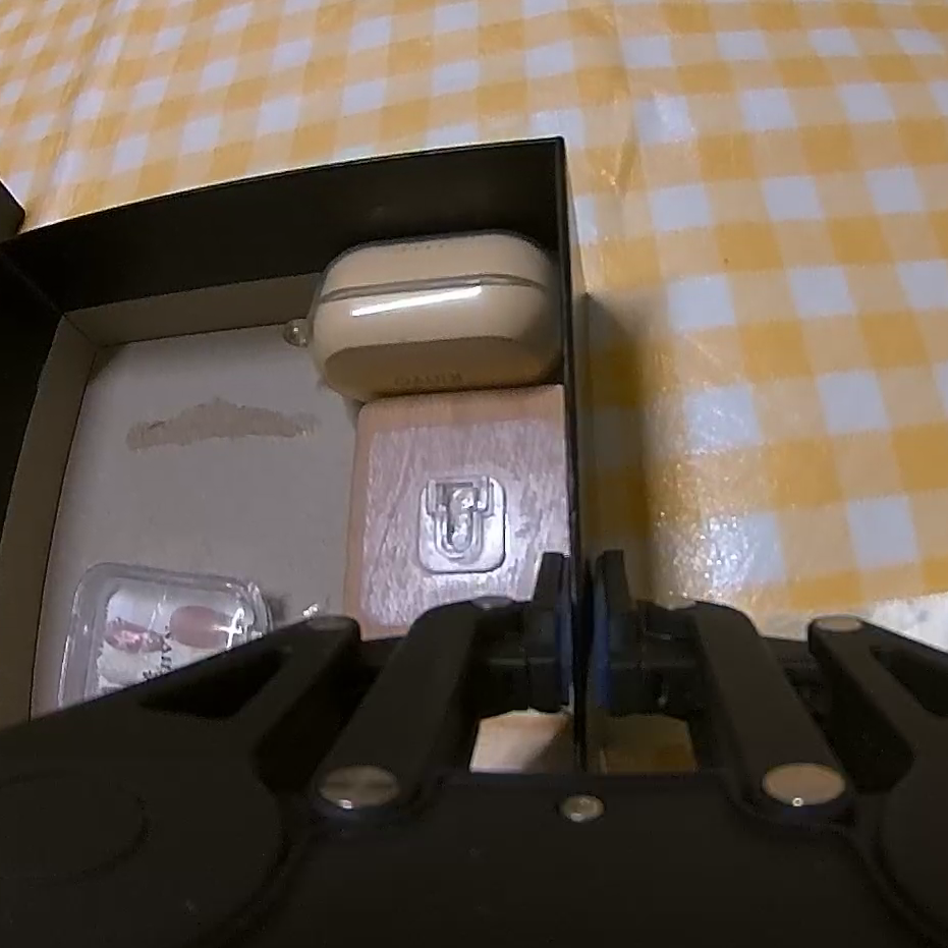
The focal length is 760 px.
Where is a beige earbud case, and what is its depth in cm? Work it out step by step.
Location: (433, 315)
Edges: (428, 238), (443, 391)
Size in pixels = √((443 - 428)² + (391 - 238)²) = 154 px
True size ≈ 4.2 cm
Distance from the camera = focal length · true size / size in pixels = 760 · 4.2 / 154 = 20.7 cm
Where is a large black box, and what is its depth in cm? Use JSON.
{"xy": [245, 205], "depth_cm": 19.6}
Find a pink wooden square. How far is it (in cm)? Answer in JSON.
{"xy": [402, 465], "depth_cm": 20.0}
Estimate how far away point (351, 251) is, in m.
0.209
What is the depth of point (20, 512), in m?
0.198
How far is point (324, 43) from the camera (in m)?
0.300
